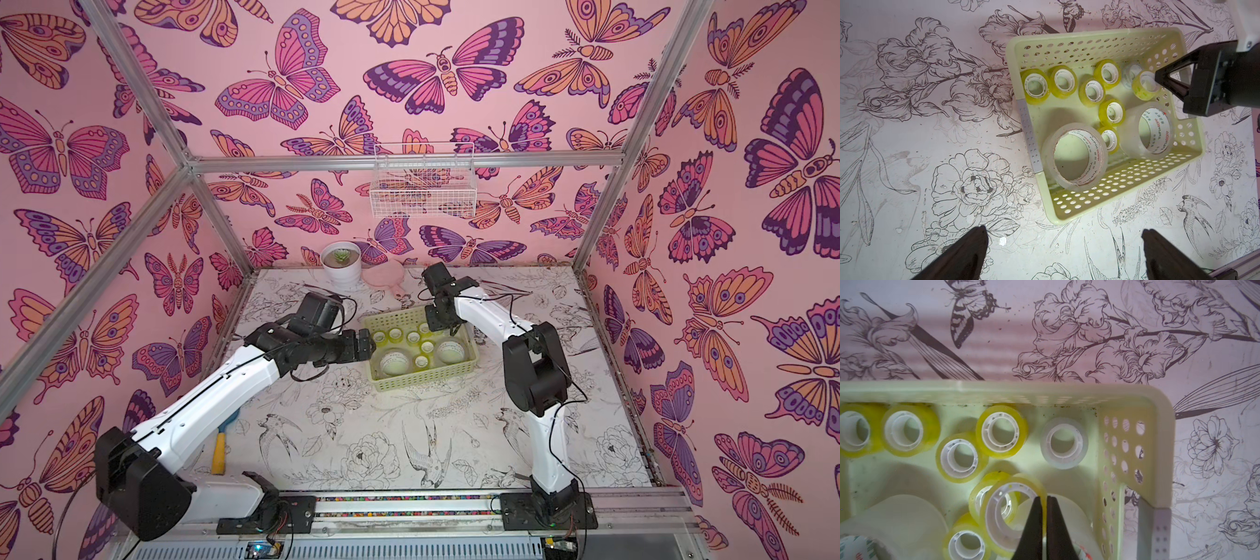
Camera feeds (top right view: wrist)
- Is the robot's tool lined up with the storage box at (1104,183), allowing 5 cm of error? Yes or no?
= no
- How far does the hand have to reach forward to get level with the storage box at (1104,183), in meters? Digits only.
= 0.147
